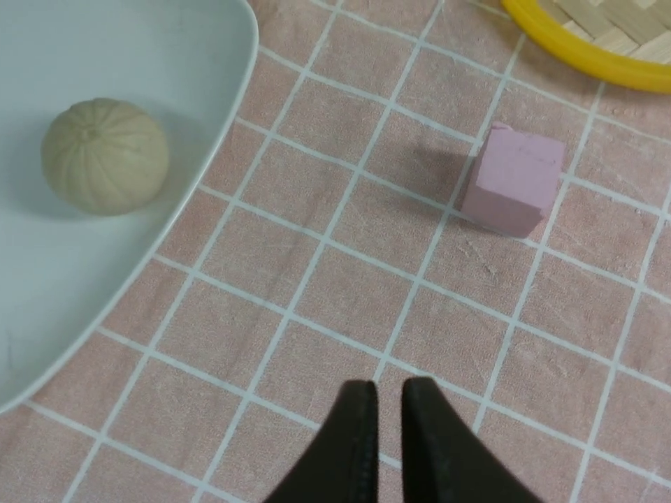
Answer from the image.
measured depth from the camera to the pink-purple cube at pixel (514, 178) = 274 millimetres.
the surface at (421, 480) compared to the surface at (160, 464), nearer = The surface at (421, 480).
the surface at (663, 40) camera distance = 321 millimetres.
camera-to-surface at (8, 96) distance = 325 millimetres.
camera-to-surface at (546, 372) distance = 281 millimetres.
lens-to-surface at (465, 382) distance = 279 millimetres.
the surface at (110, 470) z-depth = 267 millimetres.
